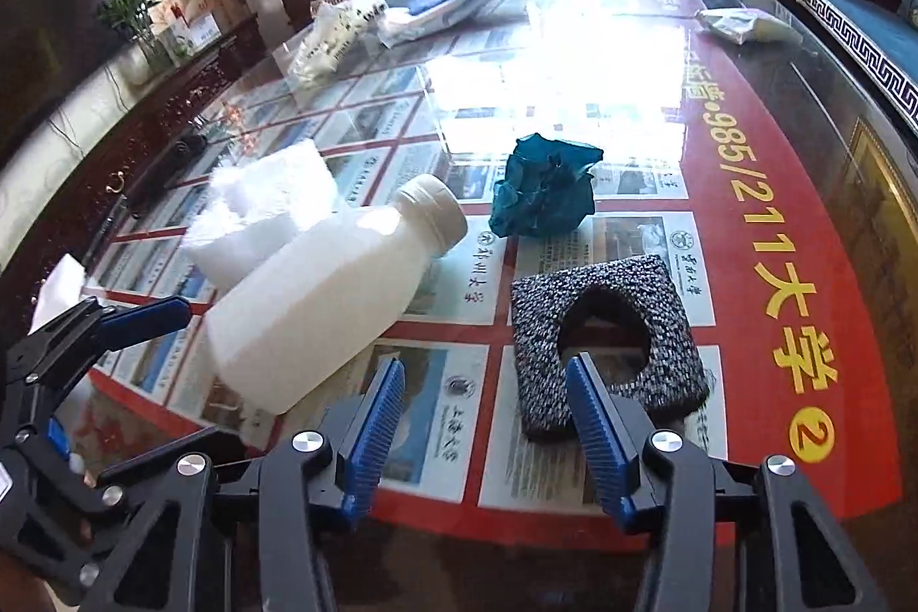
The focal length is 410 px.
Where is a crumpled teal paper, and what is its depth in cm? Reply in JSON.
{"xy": [543, 195], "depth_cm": 19.4}
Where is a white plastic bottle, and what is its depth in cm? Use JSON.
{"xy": [325, 295], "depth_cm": 15.5}
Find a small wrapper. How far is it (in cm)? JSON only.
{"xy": [742, 26], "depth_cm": 31.4}
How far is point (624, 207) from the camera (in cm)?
21.7
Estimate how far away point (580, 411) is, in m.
0.103
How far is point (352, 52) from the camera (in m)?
0.514
